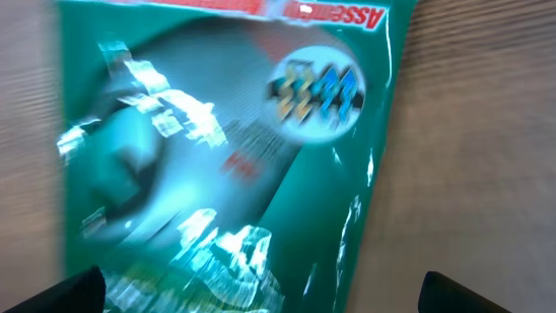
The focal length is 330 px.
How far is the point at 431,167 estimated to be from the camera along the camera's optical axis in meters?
0.124

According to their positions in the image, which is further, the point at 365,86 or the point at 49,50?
the point at 49,50

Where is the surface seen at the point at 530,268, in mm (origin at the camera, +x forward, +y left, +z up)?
(124, -93, -42)

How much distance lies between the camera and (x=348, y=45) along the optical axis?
0.380 ft

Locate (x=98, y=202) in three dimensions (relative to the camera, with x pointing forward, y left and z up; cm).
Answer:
(14.9, 8.4, -2.2)

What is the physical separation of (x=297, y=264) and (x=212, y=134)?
6.3 cm

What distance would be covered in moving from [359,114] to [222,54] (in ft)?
0.182

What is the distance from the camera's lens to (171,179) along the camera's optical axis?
0.138 meters

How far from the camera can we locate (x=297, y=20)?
0.385 feet

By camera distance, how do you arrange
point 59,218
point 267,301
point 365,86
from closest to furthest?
point 365,86 → point 267,301 → point 59,218

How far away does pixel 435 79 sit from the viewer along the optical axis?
0.118 meters

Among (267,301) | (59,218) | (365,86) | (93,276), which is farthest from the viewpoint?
(59,218)

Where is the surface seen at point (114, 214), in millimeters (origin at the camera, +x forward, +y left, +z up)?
(148, 76, -27)

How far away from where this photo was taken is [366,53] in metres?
0.115

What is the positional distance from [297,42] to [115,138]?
88 mm

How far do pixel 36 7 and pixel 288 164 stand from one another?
0.131m

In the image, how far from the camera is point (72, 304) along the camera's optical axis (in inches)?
2.99

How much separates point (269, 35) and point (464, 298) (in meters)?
0.099

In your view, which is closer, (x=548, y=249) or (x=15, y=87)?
(x=548, y=249)

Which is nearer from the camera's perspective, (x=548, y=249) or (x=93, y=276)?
(x=93, y=276)

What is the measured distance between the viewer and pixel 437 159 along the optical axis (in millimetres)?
123

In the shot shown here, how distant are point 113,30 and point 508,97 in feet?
0.492

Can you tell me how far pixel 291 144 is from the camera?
4.94 inches
